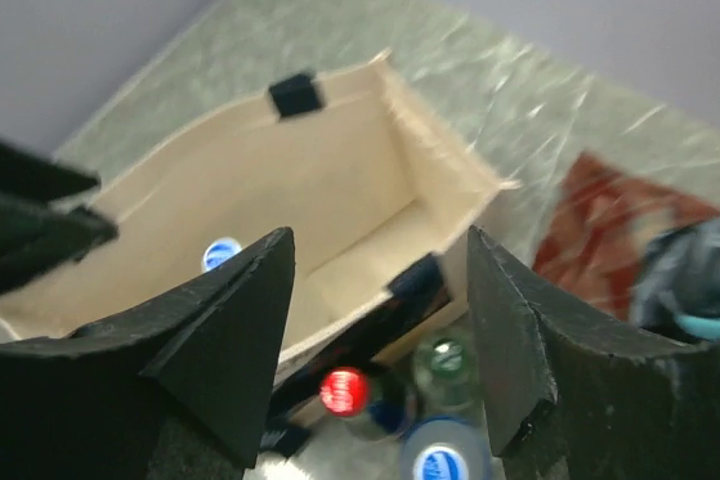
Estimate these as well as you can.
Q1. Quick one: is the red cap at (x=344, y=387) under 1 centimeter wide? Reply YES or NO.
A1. NO

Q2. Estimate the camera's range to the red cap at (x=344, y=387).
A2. 28.7 centimeters

